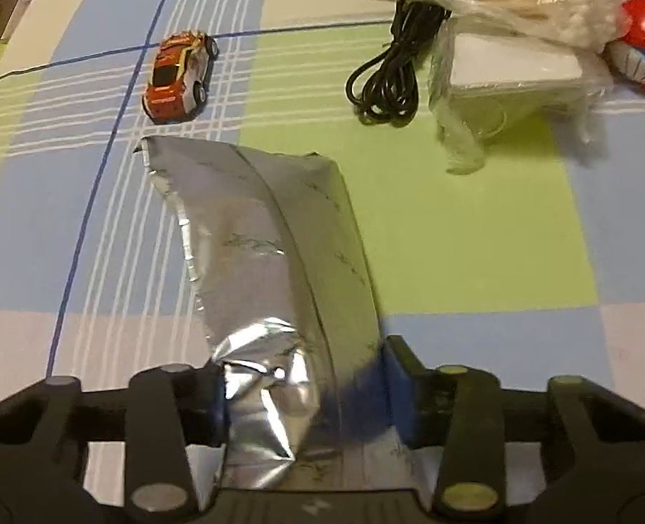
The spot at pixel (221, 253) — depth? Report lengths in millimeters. 138 mm
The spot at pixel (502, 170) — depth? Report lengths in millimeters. 218 mm
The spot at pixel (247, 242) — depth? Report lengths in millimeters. 141 mm
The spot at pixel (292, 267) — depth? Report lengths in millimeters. 141 mm
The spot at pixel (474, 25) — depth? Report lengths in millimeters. 220 mm
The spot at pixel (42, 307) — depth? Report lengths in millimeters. 217 mm
